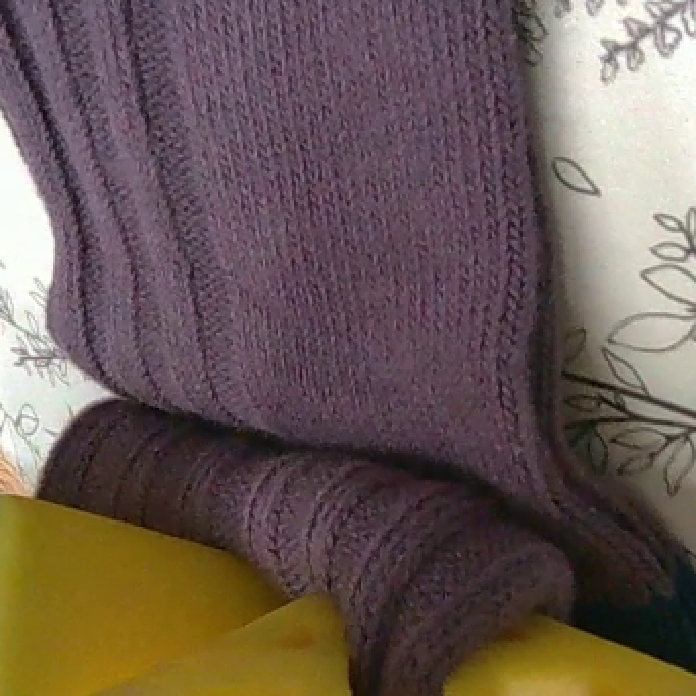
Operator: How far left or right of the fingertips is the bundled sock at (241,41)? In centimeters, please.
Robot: It's 1.7 centimetres left.
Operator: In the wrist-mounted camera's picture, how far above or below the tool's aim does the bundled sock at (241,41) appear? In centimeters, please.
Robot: The bundled sock at (241,41) is 6.3 centimetres up.
